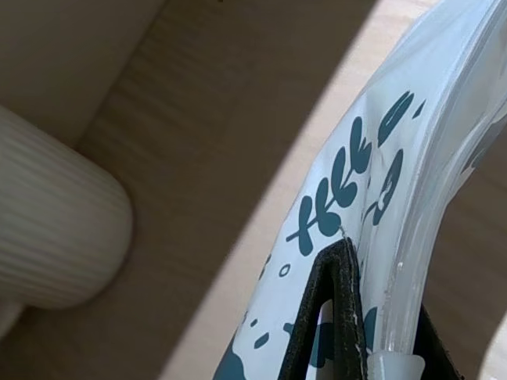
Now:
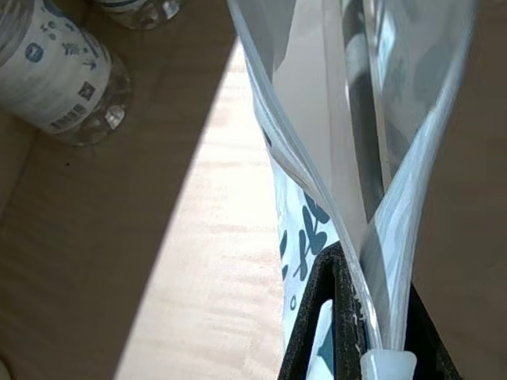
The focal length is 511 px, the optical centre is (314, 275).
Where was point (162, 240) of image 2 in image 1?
[324, 90]
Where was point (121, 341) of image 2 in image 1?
[263, 185]
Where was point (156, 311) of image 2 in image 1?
[308, 160]
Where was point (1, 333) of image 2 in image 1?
[123, 161]
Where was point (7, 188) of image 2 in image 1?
[148, 15]
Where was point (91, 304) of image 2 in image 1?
[233, 144]
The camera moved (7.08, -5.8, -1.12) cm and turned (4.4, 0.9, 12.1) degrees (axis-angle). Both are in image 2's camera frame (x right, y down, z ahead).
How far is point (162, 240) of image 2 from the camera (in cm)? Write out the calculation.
Same point in image 1: (324, 90)
Lens distortion: small
With the camera's turn undone = (324, 90) rotated by (-4.4, -0.9, -12.1) degrees = (282, 136)
Disparity in x = 282 − 162 = 120 px
Pixels from centre = 282 − 314 = -32 px
Depth = (focal length × move right − pixels from centre × move ahead) ÷ disparity = (511 × 7.08 − (-32) × (-1.12)) ÷ 120 = (3617.88 − 35.84) ÷ 120 = 3582.04 ÷ 120 = 29.9 cm
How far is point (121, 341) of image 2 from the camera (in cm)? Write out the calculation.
Same point in image 1: (263, 185)
Lens distortion: small
With the camera's turn undone = (263, 185) rotated by (-4.4, -0.9, -12.1) degrees = (242, 238)
Disparity in x = 242 − 121 = 121 px
Pixels from centre = 242 − 314 = -72 px
Depth = (focal length × move right − pixels from centre × move ahead) ÷ disparity = (511 × 7.08 − (-72) × (-1.12)) ÷ 121 = (3617.88 − 80.64) ÷ 121 = 3537.24 ÷ 121 = 29.2 cm
